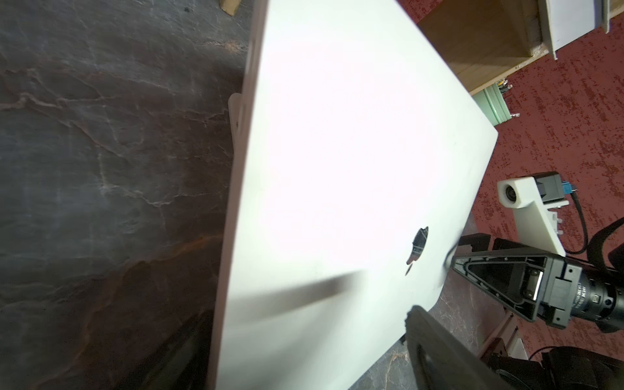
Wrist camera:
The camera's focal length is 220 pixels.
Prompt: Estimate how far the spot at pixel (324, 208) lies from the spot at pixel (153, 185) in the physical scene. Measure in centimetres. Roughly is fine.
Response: about 12 cm

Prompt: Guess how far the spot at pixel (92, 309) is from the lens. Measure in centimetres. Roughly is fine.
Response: about 10 cm

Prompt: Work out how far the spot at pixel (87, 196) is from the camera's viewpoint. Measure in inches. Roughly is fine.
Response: about 5 in

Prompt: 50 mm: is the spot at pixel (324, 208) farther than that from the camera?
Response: yes

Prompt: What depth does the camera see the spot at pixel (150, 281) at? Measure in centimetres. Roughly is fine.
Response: about 12 cm

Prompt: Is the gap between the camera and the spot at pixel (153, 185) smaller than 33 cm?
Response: yes

